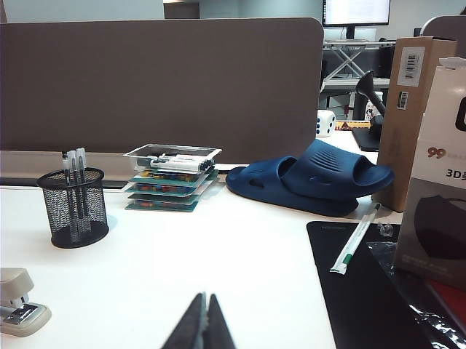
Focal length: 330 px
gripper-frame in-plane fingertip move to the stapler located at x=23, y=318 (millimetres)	216 to the left / 227 down
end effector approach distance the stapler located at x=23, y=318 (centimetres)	15
